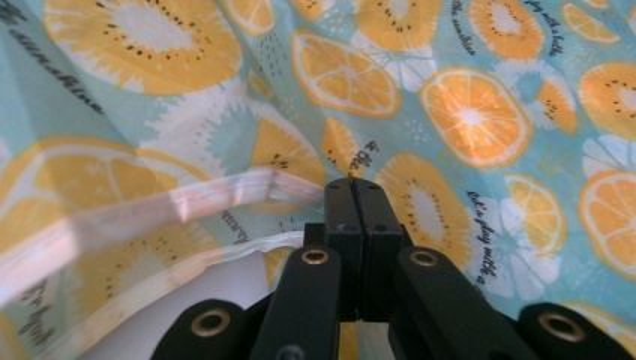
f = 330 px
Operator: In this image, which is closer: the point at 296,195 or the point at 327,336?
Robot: The point at 327,336.
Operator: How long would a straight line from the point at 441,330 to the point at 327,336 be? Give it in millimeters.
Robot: 18 millimeters.
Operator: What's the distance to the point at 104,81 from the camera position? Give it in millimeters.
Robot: 94 millimeters.
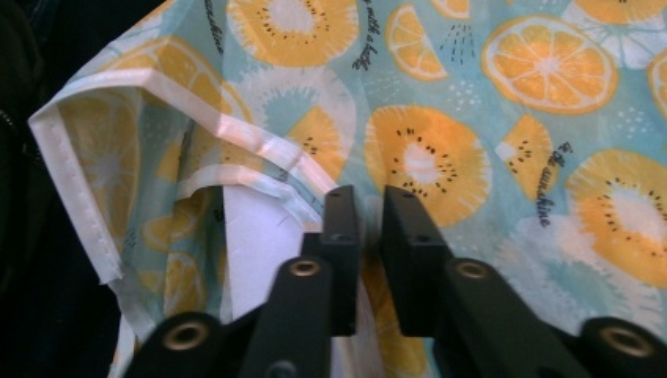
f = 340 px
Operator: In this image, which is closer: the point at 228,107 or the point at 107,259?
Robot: The point at 107,259.
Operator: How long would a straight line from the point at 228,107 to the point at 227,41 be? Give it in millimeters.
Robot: 29 millimeters.
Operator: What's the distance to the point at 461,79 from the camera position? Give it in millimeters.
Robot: 148 millimeters.
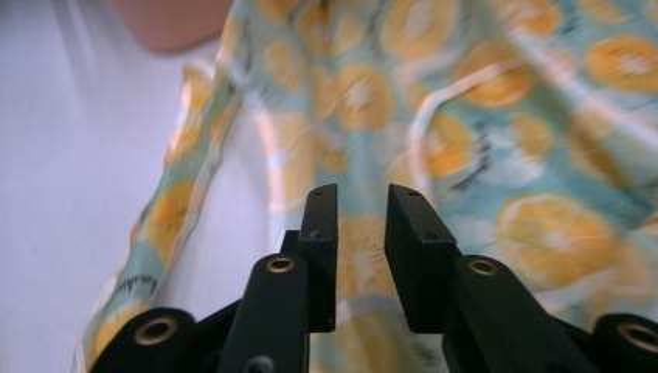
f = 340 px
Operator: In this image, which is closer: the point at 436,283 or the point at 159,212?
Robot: The point at 436,283.
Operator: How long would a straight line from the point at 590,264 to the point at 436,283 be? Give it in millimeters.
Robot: 118 millimeters.
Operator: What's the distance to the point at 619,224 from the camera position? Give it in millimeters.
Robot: 155 millimeters.
